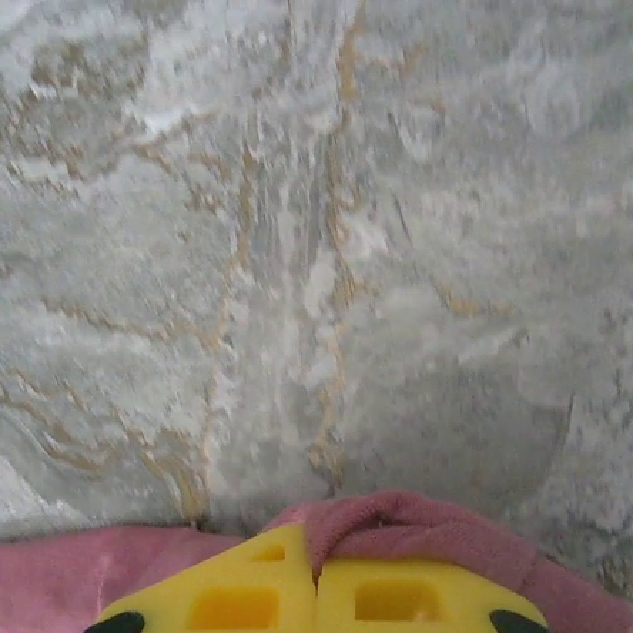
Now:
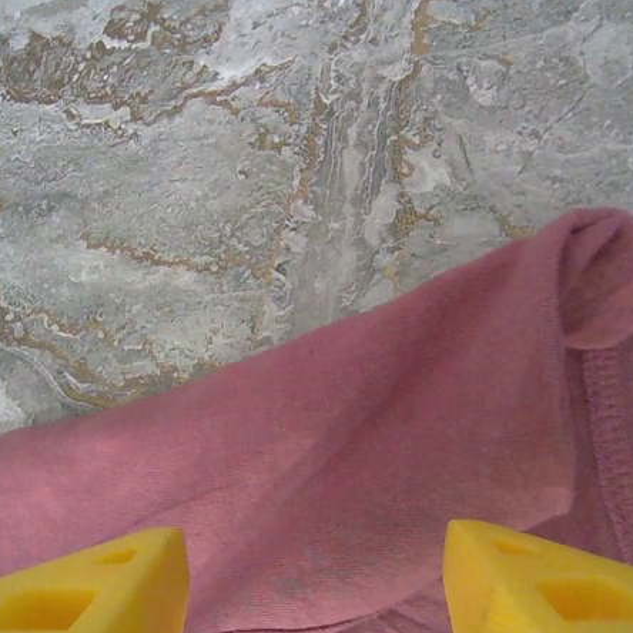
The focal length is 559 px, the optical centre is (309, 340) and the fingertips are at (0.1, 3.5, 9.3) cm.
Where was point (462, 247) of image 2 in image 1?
[403, 322]
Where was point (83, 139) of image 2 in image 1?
[27, 196]
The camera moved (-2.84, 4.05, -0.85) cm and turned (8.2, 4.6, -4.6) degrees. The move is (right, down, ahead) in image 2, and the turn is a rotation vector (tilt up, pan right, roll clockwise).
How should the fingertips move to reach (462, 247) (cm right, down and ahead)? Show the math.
In image 1: (403, 322)
Lens distortion: small
Without the rotation = (403, 322) rotated by (-8.2, -4.6, 4.6) degrees = (356, 408)
Disparity in y = 408 - 247 = 161 px
Pixels from centre = 408 - 340 = 68 px
Depth = (focal length * move down - pixels from centre * move ahead) / disparity = (559 * 4.05 - 68 * (-0.85)) / 161 = (2263.95 - (-57.8)) / 161 = 2321.75 / 161 = 14.4 cm
Right of the camera = (x - centre x) * depth / focal length = (462 - 309) * 14.4 / 559 = 3.9 cm
Down from the camera = (y - centre y) * depth / focal length = (247 - 340) * 14.4 / 559 = -2.4 cm
Offset = (right, down, depth) - fingertips = (3.9, -2.4, 14.4) - (0.1, 3.5, 9.3) = (3.8, -5.9, 5.1) cm
Between the fingers? no
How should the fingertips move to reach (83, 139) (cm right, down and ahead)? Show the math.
In image 1: (27, 196)
Lens distortion: small
Without the rotation = (27, 196) rotated by (-8.2, -4.6, 4.6) degrees = (-13, 250)
Disparity in y = 250 - 139 = 111 px
Pixels from centre = 250 - 340 = -90 px
Depth = (focal length * move down - pixels from centre * move ahead) / disparity = (559 * 4.05 - (-90) * (-0.85)) / 111 = (2263.95 - 76.5) / 111 = 2187.45 / 111 = 19.7 cm
Right of the camera = (x - centre x) * depth / focal length = (83 - 309) * 19.7 / 559 = -8.0 cm
Down from the camera = (y - centre y) * depth / focal length = (139 - 340) * 19.7 / 559 = -7.1 cm
Offset = (right, down, depth) - fingertips = (-8.0, -7.1, 19.7) - (0.1, 3.5, 9.3) = (-8.1, -10.6, 10.4) cm
Between the fingers? no
